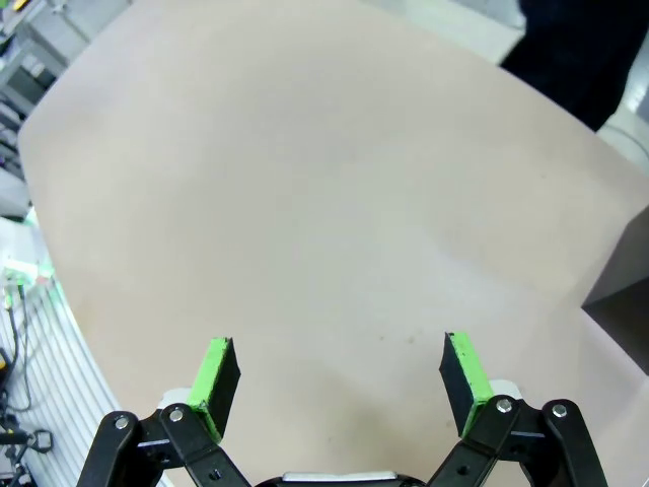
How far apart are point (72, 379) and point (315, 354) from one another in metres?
0.546

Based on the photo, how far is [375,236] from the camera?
34.9 centimetres

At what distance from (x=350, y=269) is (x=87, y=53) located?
2.604 feet

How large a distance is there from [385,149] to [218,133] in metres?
0.212

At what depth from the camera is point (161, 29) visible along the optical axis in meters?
0.564

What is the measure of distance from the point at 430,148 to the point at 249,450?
35.3cm

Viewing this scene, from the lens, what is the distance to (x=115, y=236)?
434 millimetres

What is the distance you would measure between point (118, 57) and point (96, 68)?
62 millimetres

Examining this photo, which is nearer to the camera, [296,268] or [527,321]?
[527,321]

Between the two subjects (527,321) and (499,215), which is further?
(499,215)

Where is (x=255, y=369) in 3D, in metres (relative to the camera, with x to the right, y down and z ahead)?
(-0.067, 0.114, 0.340)

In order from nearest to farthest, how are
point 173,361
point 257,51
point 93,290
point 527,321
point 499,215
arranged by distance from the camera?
point 527,321 → point 499,215 → point 173,361 → point 93,290 → point 257,51

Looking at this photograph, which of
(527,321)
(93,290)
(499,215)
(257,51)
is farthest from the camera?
(257,51)

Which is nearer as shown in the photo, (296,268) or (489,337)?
(489,337)

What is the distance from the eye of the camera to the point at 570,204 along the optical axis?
0.309m

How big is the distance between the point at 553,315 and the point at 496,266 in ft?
0.234

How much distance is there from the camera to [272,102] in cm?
43.0

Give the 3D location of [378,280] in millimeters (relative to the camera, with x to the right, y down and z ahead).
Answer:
(50, 26, 337)

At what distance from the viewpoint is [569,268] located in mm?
293

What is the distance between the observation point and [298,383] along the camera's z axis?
12.88 inches

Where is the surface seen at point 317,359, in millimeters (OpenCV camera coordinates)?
(-6, 99, 329)

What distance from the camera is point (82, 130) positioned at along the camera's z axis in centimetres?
53.3

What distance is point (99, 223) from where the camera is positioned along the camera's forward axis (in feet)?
1.475
